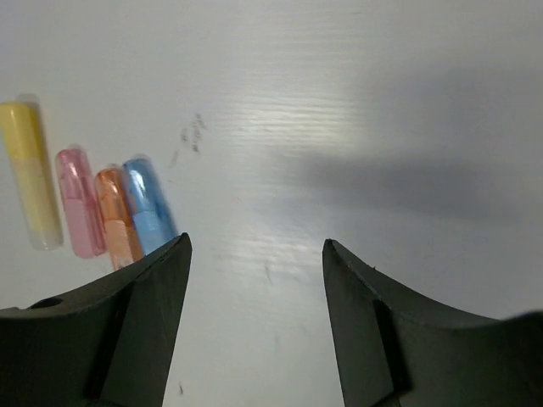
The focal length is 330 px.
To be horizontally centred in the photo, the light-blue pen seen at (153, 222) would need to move right.
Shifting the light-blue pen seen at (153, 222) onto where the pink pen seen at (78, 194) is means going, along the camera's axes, 0.063m to the left, 0.021m up and 0.014m forward.
